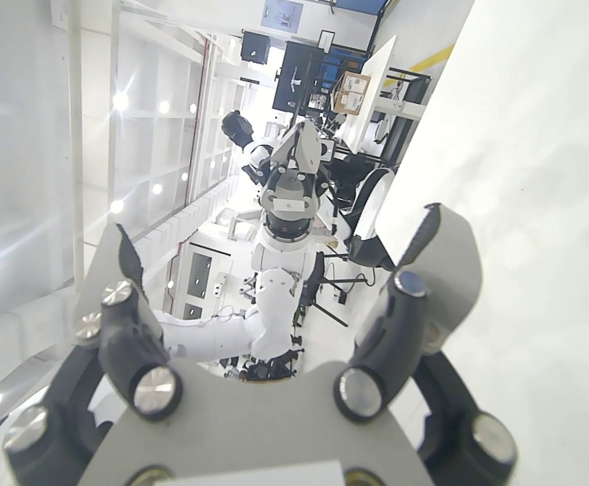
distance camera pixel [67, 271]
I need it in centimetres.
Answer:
383.6 centimetres
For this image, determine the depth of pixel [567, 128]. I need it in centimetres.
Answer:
25.4 centimetres
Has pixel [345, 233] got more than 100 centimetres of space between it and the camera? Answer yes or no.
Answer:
yes
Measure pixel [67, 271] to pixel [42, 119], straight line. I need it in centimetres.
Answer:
228.1 centimetres
